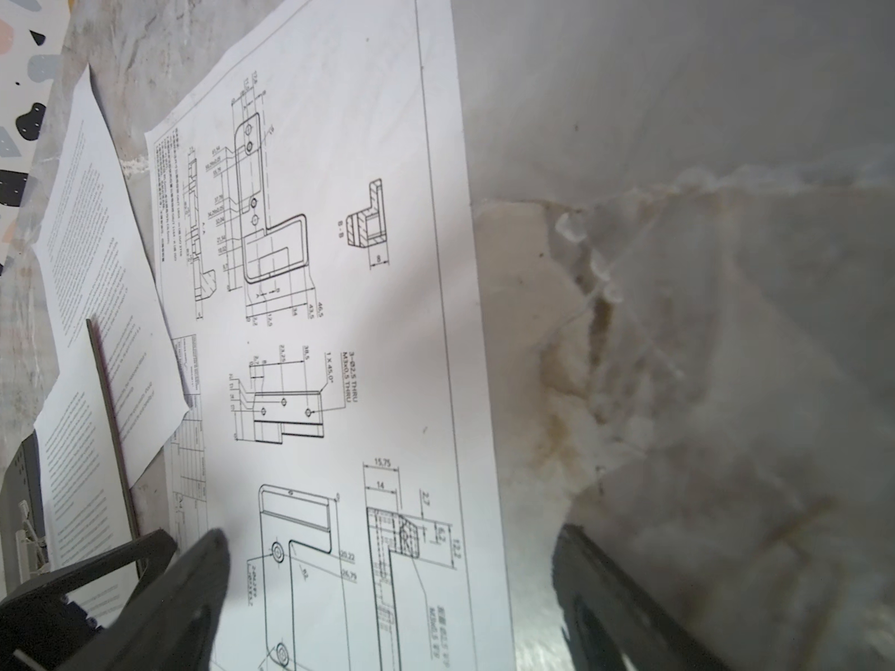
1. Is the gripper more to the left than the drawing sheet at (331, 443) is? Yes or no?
no
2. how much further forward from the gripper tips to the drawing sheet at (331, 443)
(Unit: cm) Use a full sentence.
Along where the gripper points, the separation between its tips and the drawing sheet at (331, 443) is 5.1 cm.
